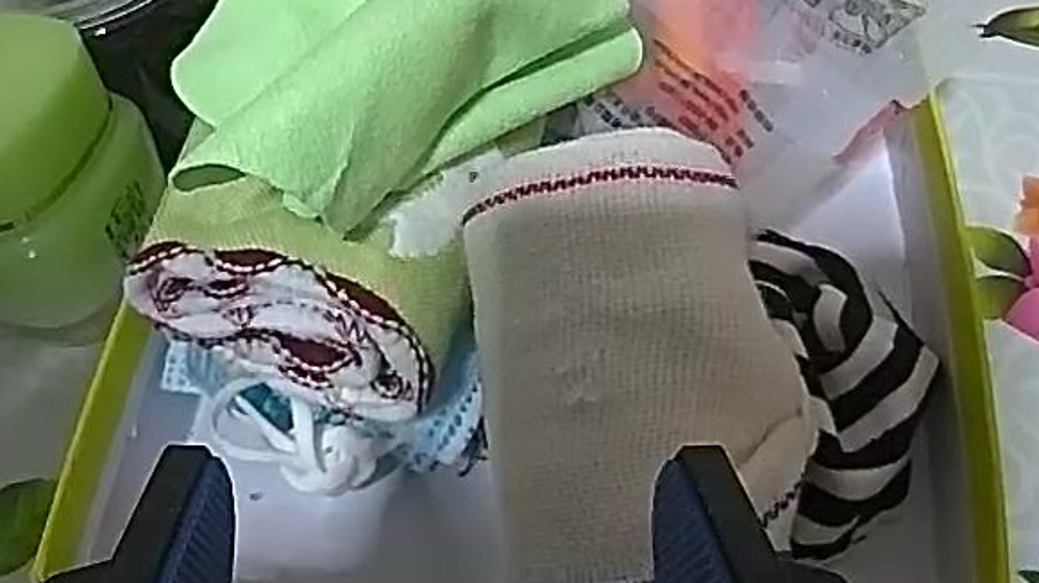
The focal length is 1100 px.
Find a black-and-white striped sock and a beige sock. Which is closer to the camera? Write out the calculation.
Black-and-white striped sock: pixel (871, 374), depth: about 17.0 cm
Beige sock: pixel (633, 342), depth: about 14.7 cm
Compare the depths: 14.7 < 17.0
Closer: beige sock
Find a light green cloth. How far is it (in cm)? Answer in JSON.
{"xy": [396, 36], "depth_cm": 16.3}
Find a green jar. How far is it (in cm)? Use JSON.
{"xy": [27, 181], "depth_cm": 20.7}
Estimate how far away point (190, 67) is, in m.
0.190
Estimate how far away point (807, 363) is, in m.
0.170
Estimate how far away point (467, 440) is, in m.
0.190
